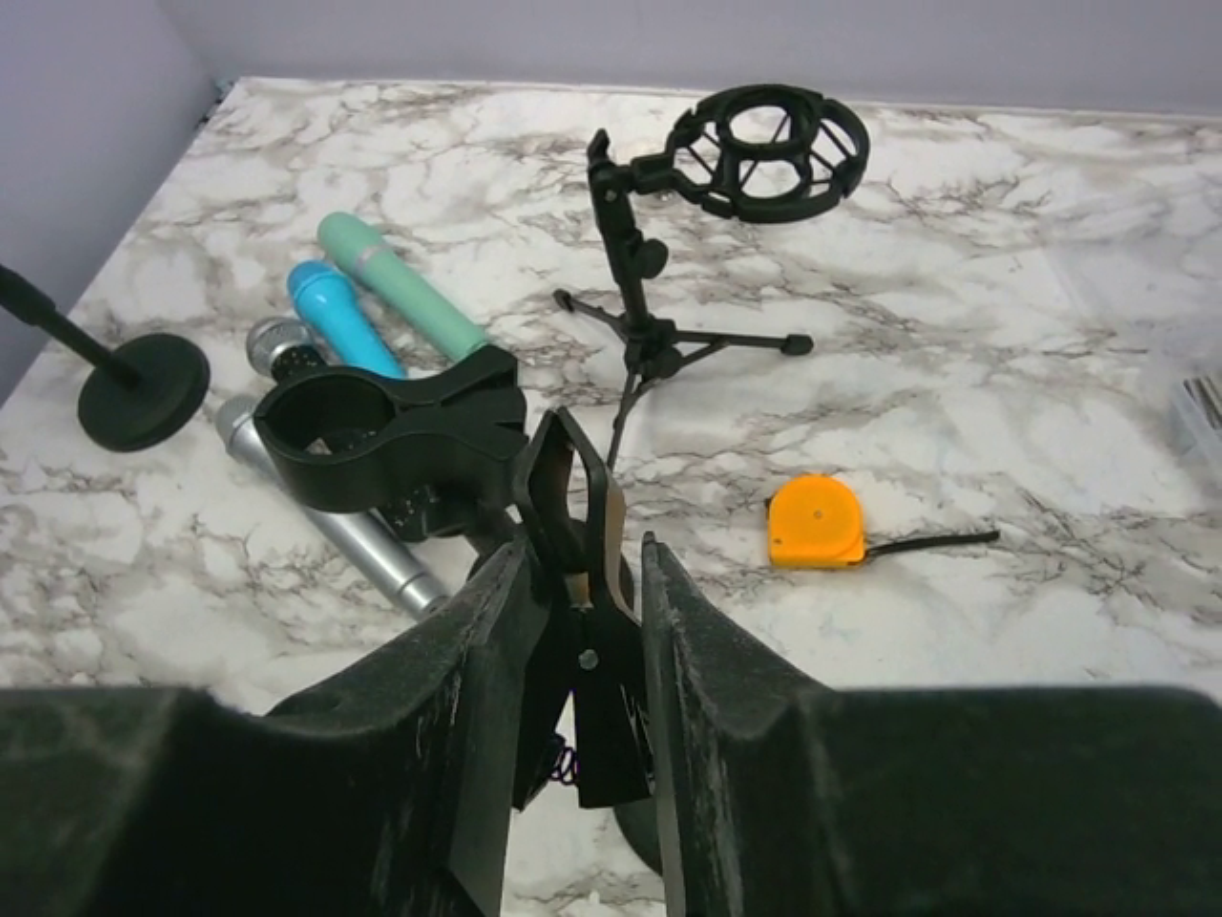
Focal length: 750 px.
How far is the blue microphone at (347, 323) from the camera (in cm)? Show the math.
Real size ≈ 3.6 cm
Opposite edges: (323, 338), (364, 313)
Size in pixels = √((364 − 323)² + (338 − 313)²) = 48 px
Depth = focal length × real size / size in pixels = 750 × 3.6 / 48 = 56.2 cm
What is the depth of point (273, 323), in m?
0.568
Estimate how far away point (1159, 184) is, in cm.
55.3
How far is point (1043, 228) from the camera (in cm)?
55.2
